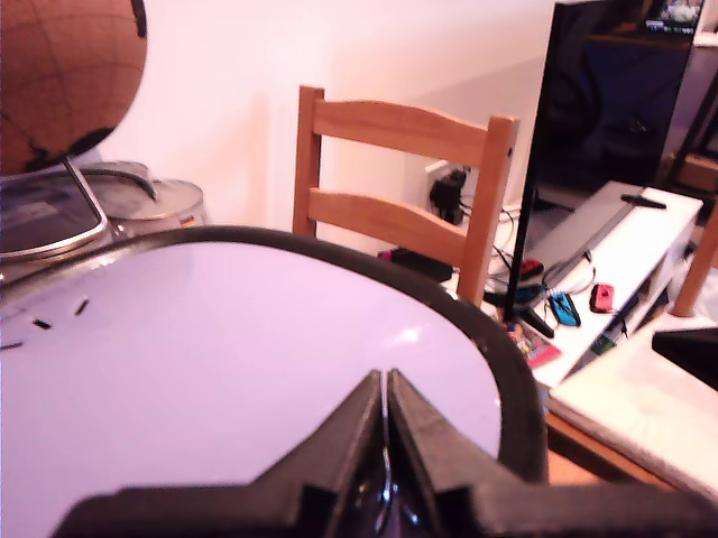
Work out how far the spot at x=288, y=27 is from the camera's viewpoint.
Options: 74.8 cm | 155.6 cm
74.8 cm
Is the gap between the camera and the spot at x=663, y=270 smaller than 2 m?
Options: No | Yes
Yes
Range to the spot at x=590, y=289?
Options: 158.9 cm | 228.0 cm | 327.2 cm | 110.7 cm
110.7 cm
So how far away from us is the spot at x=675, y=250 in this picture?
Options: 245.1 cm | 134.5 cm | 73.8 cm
134.5 cm
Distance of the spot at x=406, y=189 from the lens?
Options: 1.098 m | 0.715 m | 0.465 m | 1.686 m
1.098 m
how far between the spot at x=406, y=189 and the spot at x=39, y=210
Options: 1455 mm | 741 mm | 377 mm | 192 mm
741 mm
